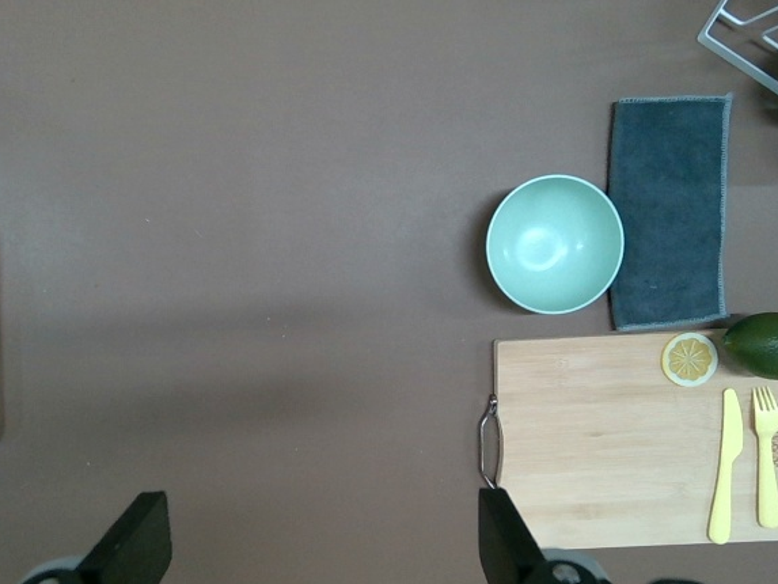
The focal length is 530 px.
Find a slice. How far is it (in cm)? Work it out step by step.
Position in the image: (690, 359)
Edges: (661, 359), (717, 359)
Size in the image = 717 − 661 = 56 px
Actual size ≈ 5.9 cm
Distance = focal length × actual size ÷ size in the image = 530 × 5.9 ÷ 56 = 55.8 cm
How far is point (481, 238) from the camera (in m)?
0.55
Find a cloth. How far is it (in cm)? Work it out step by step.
Position in the image: (670, 141)
Edges: (665, 326), (671, 98)
Size in the image = √((671 − 665)² + (326 − 98)²) = 228 px
Actual size ≈ 23.7 cm
Distance = focal length × actual size ÷ size in the image = 530 × 23.7 ÷ 228 = 55.1 cm
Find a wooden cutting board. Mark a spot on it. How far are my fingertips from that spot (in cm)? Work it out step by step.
Where the fingertips would meet: at (325, 497), depth ≈ 16.4 cm
Wooden cutting board: at (611, 447), depth ≈ 56.3 cm
Forward = object depth − fingertip depth = 56.3 − 16.4 = 39.9 cm
Right of the fingertips ≈ 28.2 cm
Down from the fingertips ≈ 9.3 cm
Total distance = √(forward² + right² + down²) = √(39.9² + 28.2² + 9.3²) = 49.7 cm
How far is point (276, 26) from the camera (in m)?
0.53
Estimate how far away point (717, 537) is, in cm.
57.1
